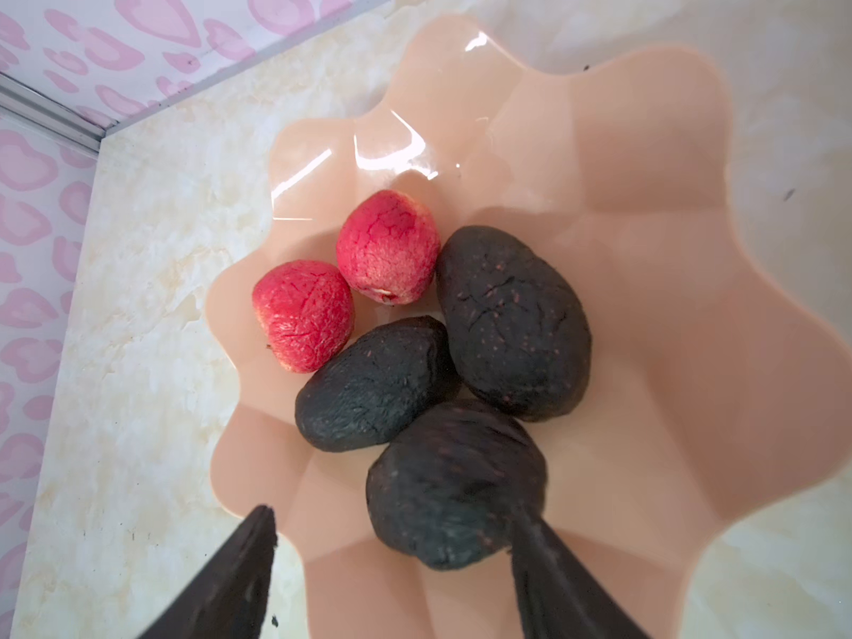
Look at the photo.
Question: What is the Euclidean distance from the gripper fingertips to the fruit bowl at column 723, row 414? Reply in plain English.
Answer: The separation between the fingertips and the fruit bowl at column 723, row 414 measures 10.6 centimeters.

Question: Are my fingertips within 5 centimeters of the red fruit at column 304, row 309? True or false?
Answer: false

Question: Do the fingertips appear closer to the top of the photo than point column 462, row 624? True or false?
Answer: True.

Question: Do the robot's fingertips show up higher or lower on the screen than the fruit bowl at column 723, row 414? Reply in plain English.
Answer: In the shot, the robot's fingertips appear lower than the fruit bowl at column 723, row 414.

